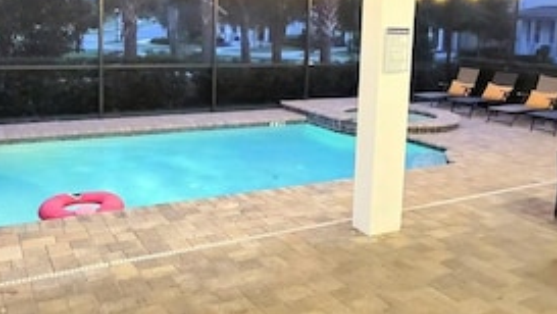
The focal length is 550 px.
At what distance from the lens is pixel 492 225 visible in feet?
14.9

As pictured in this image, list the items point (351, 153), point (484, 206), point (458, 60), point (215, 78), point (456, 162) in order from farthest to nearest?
point (458, 60) → point (215, 78) → point (351, 153) → point (456, 162) → point (484, 206)

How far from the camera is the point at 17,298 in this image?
10.5ft

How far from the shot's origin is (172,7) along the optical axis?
919 centimetres

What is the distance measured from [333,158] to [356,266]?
4.37 metres

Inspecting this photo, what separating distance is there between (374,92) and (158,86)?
600 centimetres

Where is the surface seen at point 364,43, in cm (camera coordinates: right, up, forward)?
(64, 86, 405)

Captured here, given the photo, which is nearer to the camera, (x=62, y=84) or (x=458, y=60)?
(x=62, y=84)

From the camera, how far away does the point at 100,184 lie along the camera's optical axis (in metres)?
6.66

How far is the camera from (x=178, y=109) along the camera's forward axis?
9.57 m

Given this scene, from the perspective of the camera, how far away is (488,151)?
7264 mm

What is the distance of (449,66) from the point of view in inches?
478

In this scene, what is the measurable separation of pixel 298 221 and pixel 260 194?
77 centimetres

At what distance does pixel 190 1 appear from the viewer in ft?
30.6

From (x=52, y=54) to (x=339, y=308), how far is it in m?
6.98

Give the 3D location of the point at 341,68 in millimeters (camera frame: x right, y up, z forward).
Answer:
(1303, 1860, 11153)

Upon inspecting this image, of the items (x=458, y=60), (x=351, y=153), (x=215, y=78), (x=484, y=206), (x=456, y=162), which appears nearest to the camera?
(x=484, y=206)

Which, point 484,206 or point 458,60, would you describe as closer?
point 484,206

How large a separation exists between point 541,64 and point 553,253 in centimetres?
757

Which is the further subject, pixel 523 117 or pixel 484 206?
pixel 523 117

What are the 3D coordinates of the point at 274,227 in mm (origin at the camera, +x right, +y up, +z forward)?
(-29, -527, 4395)

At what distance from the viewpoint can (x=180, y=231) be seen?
14.0 feet

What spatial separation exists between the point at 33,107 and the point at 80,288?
19.4 ft
